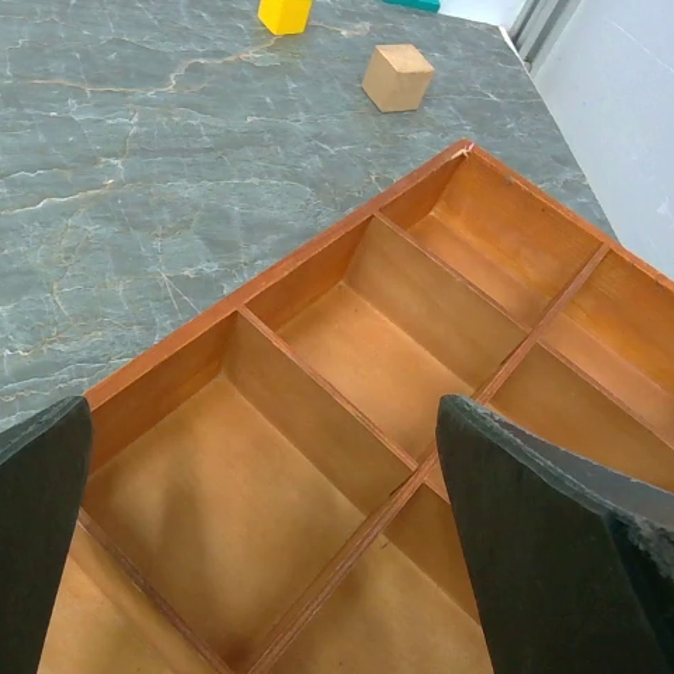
What's the wooden block at pixel column 398, row 73's width, in inches? Answer in JSON.
Answer: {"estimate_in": 1.5}
Please tell me the depth of the wooden block at pixel column 398, row 73 as seen from the camera. (in inches) Answer in JSON.
Answer: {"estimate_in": 14.5}
